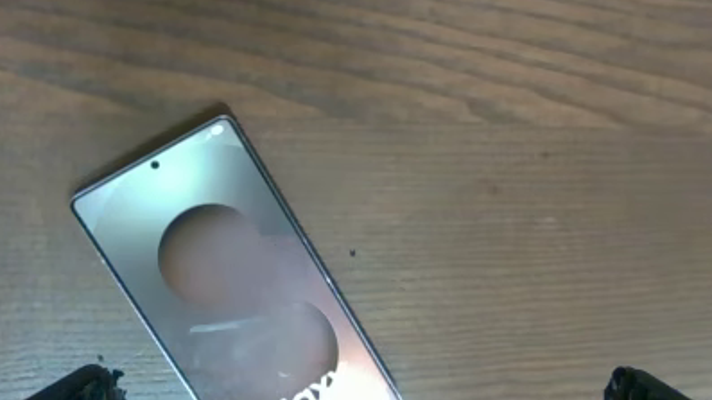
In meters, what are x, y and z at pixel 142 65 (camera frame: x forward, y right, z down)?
(0.263, -0.096, -0.061)

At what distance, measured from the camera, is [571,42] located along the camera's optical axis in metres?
0.335

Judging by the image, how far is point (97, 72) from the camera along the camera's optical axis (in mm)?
257

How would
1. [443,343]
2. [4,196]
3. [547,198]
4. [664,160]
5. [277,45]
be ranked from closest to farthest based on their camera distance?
1. [4,196]
2. [277,45]
3. [443,343]
4. [547,198]
5. [664,160]

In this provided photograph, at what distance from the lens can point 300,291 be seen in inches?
10.72

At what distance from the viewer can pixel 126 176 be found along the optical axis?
25.1 cm

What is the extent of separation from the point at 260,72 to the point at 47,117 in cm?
9.5

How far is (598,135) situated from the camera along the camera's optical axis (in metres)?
0.338

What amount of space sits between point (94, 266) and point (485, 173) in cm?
19.8

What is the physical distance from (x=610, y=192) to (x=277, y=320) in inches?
8.17

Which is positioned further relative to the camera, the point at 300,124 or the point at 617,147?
the point at 617,147

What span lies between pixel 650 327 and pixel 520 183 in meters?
0.122

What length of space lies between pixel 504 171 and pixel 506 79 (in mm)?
51

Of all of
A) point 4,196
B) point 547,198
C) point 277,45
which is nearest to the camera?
point 4,196

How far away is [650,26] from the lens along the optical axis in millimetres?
354

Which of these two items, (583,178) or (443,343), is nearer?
(443,343)

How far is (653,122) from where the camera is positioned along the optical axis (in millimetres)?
351

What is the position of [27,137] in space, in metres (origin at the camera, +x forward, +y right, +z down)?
(0.248, -0.139, -0.027)

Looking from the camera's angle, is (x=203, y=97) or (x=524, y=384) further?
(x=524, y=384)

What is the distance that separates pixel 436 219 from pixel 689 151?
181 millimetres

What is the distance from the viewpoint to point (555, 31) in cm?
33.2

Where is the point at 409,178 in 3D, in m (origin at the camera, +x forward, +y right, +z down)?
(0.300, 0.028, -0.011)

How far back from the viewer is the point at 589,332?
331 mm
